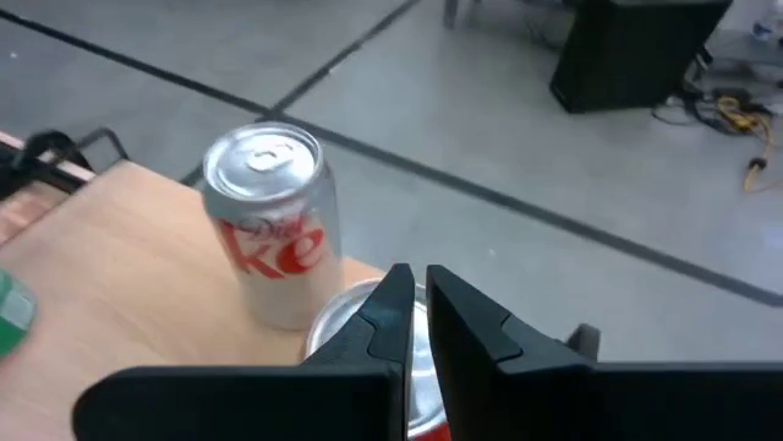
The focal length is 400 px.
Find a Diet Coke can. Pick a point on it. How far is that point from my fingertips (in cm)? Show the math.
Where the fingertips would meet: pixel (430, 287), depth: about 10.9 cm
Diet Coke can: pixel (270, 200), depth: about 17.6 cm
Forward = object depth - fingertip depth = 17.6 - 10.9 = 6.7 cm
Right of the fingertips: about -6.4 cm
Down from the fingertips: about -2.7 cm
Total distance = sqrt(forward^2 + right^2 + down^2) = sqrt(6.7^2 + (-6.4)^2 + (-2.7)^2) = 9.7 cm
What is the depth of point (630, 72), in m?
1.919
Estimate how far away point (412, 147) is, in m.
1.889
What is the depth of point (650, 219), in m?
1.657
